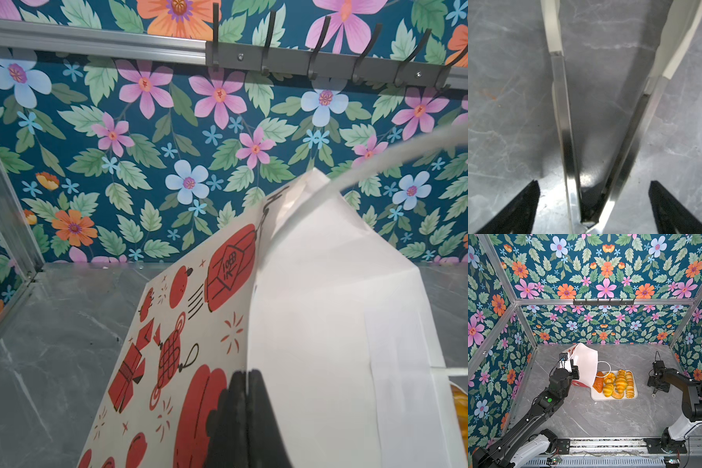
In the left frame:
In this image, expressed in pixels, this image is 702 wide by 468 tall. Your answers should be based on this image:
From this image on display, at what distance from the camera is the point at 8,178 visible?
519 mm

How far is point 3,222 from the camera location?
0.535 metres

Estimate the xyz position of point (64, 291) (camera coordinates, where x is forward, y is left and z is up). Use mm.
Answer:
(535, 332, -106)

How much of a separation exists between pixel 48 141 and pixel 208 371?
534 millimetres

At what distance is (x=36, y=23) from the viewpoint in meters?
0.377

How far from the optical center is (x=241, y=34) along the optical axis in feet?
1.357

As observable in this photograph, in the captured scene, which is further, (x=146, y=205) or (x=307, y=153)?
(x=146, y=205)

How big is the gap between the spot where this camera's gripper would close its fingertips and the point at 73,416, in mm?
393

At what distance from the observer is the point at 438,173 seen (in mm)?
555

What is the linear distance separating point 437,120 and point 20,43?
709 millimetres

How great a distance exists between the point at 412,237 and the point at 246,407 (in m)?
0.722

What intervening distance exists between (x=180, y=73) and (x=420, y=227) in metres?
0.628

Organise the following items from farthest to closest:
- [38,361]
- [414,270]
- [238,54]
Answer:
[38,361], [238,54], [414,270]

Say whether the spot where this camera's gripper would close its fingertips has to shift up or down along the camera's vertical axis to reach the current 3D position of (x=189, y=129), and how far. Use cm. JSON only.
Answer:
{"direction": "up", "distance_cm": 23.0}

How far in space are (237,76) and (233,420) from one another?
478mm

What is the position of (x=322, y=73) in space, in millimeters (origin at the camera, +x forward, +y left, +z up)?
(408, -142, 236)

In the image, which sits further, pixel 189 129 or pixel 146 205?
pixel 146 205

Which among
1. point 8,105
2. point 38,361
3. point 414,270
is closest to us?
point 414,270

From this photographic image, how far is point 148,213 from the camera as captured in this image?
57.0 centimetres

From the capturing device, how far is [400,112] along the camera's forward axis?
1.594 feet

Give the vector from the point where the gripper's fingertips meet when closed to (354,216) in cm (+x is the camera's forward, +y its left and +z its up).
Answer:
(6.2, -6.9, 6.2)

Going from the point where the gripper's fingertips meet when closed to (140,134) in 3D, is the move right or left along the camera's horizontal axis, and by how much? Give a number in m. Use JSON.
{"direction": "left", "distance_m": 0.172}

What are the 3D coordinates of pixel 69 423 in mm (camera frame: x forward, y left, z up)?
(359, 217, -236)

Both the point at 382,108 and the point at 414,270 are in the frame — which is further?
the point at 382,108

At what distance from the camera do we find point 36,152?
0.496 metres

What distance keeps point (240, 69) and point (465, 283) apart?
68.1cm

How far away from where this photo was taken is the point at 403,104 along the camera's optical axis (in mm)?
478
